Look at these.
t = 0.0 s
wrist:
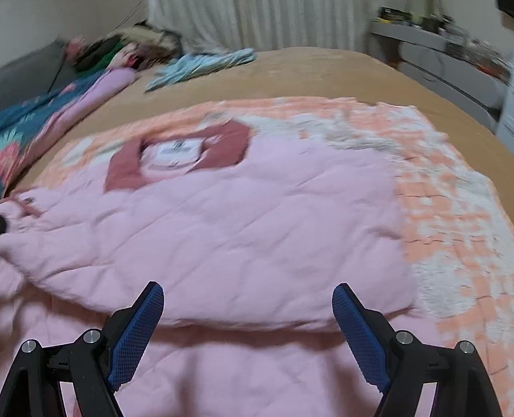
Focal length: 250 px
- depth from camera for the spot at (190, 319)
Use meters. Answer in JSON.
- {"value_m": 0.142}
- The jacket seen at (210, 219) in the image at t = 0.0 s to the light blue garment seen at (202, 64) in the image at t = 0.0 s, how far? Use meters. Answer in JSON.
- {"value_m": 0.944}
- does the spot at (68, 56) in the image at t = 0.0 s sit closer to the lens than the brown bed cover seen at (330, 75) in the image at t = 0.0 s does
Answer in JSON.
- {"value": false}
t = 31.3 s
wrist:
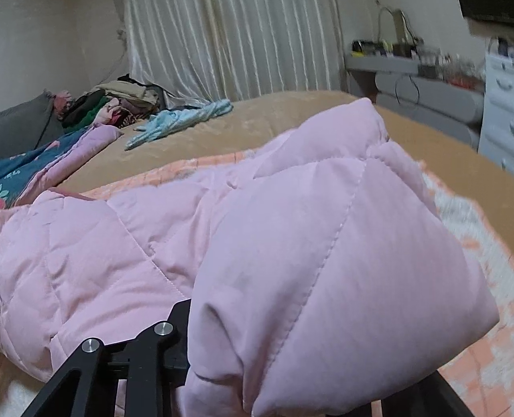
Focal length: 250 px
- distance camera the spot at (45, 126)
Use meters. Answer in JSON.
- {"value_m": 1.343}
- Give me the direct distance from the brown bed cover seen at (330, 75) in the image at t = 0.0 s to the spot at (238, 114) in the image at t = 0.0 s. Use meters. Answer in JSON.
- {"value_m": 0.451}
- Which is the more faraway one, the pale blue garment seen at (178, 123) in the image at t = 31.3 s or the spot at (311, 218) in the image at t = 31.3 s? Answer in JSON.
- {"value": "pale blue garment seen at (178, 123) in the image at t = 31.3 s"}
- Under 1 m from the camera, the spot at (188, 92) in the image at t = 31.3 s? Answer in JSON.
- {"value": false}
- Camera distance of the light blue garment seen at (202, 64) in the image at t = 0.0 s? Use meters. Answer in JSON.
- {"value_m": 0.890}
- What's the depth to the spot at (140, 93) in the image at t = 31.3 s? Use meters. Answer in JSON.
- {"value_m": 1.900}
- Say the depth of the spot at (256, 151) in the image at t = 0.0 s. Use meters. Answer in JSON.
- {"value_m": 0.318}
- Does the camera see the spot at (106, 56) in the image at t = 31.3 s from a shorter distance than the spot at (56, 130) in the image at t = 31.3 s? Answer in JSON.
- {"value": false}
